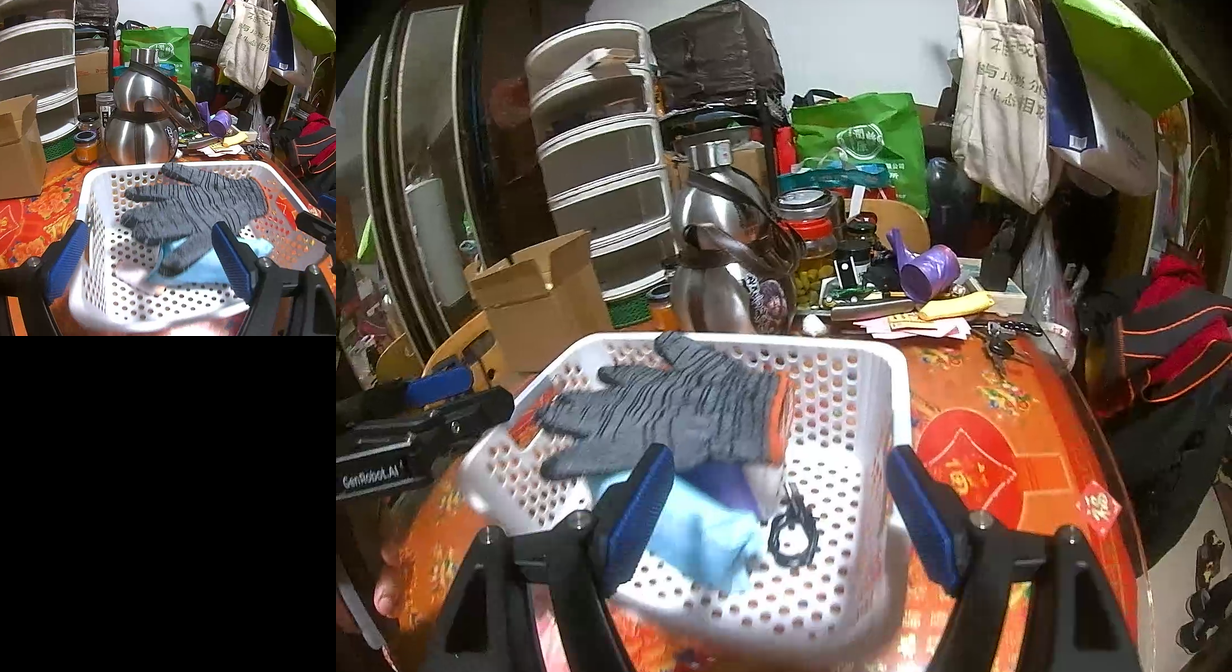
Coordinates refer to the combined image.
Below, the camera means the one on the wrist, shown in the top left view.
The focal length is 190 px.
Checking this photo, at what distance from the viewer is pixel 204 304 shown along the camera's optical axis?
0.697 feet

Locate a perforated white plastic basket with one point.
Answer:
(93,192)

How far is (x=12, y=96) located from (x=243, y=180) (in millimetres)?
514

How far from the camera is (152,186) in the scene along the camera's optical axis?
0.245 m

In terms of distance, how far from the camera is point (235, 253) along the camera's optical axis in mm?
84

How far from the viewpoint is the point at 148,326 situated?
0.105 m

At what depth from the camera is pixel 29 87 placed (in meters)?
0.326

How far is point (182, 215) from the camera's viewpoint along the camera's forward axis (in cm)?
19.9

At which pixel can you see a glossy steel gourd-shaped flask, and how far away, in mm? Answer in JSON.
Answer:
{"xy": [142, 131], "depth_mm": 357}

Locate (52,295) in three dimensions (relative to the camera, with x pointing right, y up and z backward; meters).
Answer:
(-0.048, -0.055, -0.057)

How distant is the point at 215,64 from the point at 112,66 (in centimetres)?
60.2

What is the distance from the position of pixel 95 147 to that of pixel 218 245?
16.23 inches

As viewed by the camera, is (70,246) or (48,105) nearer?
(70,246)

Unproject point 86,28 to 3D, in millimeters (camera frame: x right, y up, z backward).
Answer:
(-341, 627, -614)

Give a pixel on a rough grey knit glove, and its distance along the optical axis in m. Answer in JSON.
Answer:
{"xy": [194, 204], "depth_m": 0.218}

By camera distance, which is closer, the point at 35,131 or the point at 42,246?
the point at 42,246

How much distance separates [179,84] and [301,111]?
1657mm

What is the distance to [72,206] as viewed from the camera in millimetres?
342

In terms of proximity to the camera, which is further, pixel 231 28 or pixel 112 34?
pixel 112 34

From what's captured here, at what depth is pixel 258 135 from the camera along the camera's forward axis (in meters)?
0.812
